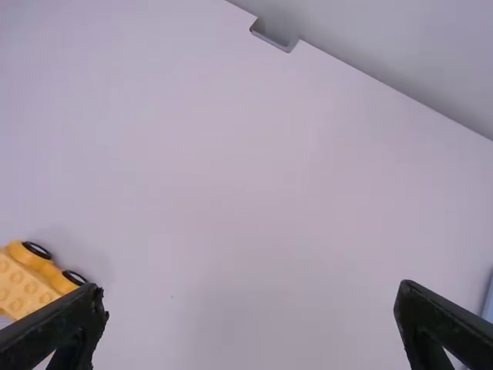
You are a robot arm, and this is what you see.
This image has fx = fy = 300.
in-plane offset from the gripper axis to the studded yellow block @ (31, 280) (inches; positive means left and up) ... +7.2, -4.3
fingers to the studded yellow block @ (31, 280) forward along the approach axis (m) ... 0.123
